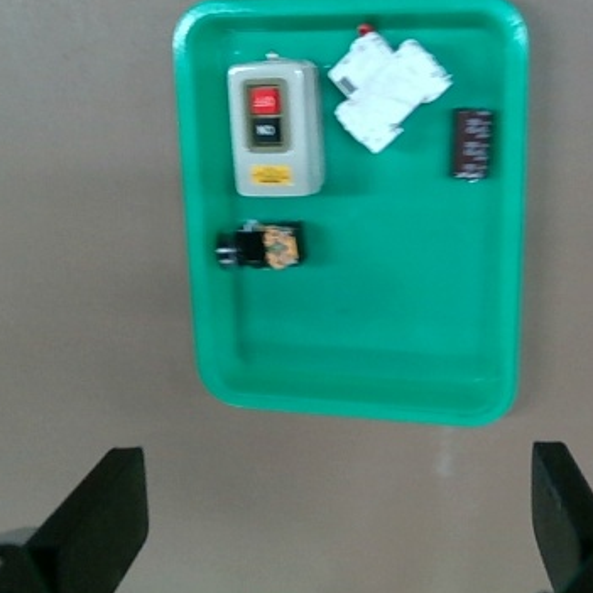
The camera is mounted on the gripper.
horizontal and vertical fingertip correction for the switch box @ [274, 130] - 7 centimetres left, 9 centimetres up
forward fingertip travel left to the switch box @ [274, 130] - 31 centimetres
